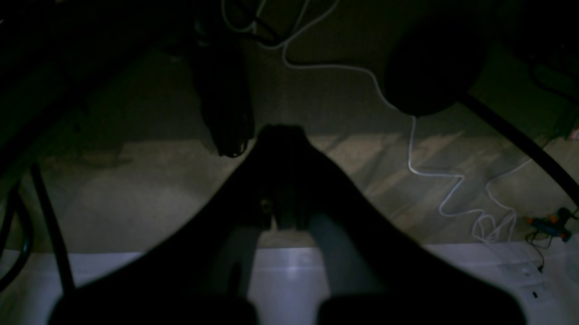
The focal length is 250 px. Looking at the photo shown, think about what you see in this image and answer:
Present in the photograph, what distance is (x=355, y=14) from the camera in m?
0.255

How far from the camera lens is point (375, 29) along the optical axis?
0.265 metres

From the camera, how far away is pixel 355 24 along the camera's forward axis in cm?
26.1

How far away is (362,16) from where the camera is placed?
0.842ft

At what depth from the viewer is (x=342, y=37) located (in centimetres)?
26.8

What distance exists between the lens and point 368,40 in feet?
0.893

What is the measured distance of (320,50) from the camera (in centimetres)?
27.6
